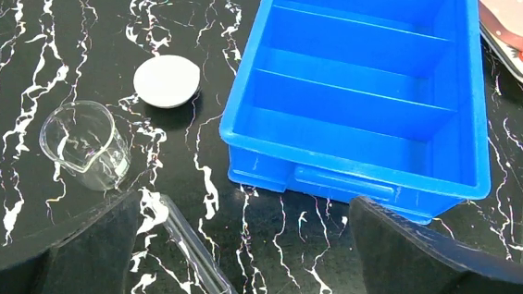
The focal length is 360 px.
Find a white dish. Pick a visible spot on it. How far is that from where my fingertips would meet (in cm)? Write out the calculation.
Where the fingertips would meet: at (245, 205), depth ≈ 14.9 cm
White dish: at (167, 81), depth ≈ 37.4 cm
Ahead = object depth − fingertip depth = 37.4 − 14.9 = 22.5 cm
Right of the fingertips ≈ -8.4 cm
Down from the fingertips ≈ -9.9 cm
Distance = √(ahead² + right² + down²) = √(22.5² + (-8.4)² + (-9.9)²) = 26.0 cm
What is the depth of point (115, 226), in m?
0.121
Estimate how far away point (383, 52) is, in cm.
37.7
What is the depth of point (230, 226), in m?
0.323
